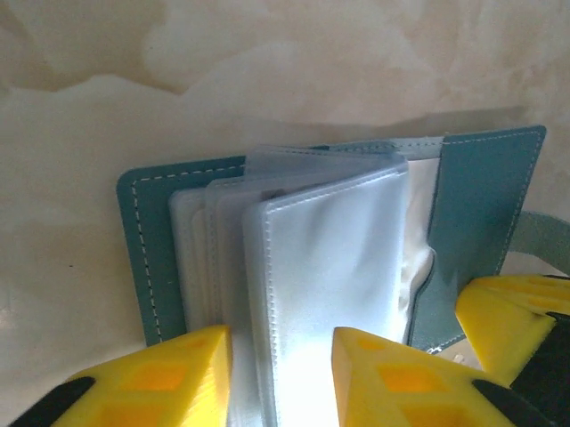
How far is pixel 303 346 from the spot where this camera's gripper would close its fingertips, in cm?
0.8

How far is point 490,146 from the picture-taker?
127mm

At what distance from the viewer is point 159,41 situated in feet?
0.259

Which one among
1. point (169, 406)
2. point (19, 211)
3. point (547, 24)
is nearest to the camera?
point (169, 406)

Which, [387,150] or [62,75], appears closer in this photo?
[62,75]

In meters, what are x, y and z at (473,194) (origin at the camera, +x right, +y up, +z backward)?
(0.073, 0.008, -0.131)

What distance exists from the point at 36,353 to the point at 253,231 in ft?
0.205

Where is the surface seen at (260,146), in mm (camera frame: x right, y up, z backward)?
(-5, 19, -97)

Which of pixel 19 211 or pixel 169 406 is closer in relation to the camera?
pixel 169 406

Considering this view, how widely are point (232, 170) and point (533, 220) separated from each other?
14.2cm

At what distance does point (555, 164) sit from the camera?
0.561 ft

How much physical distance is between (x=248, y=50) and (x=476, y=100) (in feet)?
0.308

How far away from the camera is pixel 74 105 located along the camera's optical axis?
0.246 feet

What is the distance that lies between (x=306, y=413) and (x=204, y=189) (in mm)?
75

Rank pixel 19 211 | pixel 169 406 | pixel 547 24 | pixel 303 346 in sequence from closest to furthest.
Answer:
pixel 169 406 → pixel 19 211 → pixel 303 346 → pixel 547 24

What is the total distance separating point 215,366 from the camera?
7.2 centimetres

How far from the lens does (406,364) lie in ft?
0.231

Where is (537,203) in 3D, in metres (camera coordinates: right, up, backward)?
(0.130, 0.007, -0.174)

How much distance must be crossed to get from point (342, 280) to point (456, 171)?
61 millimetres

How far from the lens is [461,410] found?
0.187 ft

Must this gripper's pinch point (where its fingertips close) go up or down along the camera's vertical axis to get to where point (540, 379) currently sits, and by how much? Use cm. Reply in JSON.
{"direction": "down", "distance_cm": 2.1}

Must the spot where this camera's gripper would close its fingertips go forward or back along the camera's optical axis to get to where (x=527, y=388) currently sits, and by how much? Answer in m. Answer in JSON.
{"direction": "forward", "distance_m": 0.026}

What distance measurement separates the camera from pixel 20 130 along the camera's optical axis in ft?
0.237

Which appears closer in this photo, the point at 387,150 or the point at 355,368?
the point at 355,368

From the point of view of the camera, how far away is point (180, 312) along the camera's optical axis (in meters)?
0.099

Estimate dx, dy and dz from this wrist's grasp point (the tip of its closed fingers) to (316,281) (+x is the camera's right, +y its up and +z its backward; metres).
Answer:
(0.009, 0.017, 0.000)
